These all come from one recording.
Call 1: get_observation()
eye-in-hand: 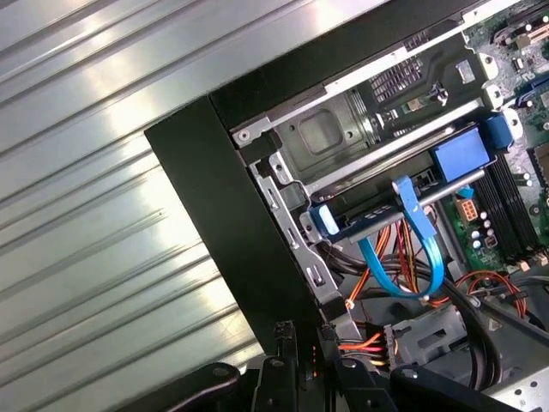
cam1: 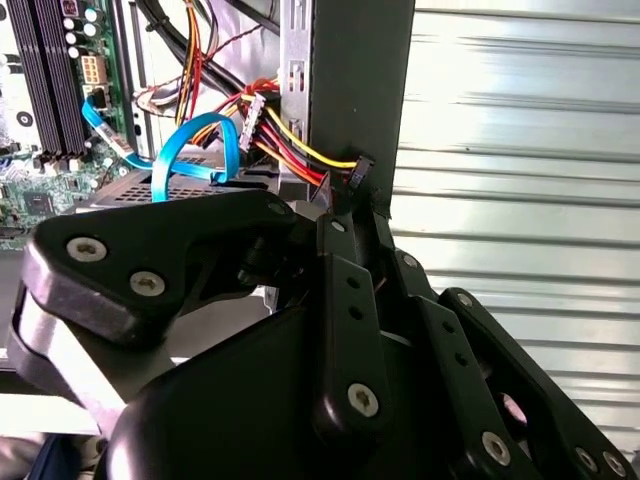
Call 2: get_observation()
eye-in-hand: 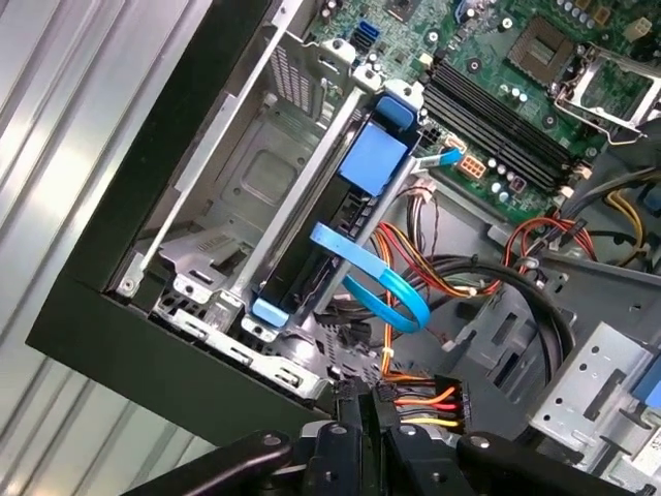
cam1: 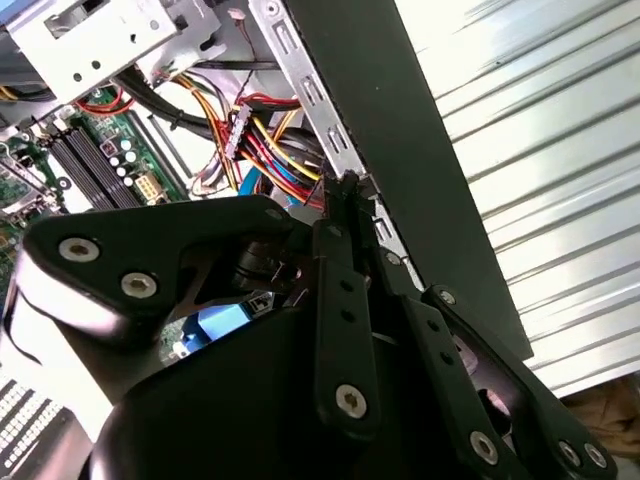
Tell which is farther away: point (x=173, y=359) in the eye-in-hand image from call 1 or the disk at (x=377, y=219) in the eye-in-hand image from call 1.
Point (x=173, y=359) in the eye-in-hand image from call 1.

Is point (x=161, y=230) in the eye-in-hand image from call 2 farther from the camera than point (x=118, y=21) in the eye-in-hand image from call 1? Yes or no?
No.

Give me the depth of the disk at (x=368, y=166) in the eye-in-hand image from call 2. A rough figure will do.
7 inches.

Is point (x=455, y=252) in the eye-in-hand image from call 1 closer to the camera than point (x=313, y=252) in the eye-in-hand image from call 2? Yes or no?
No.

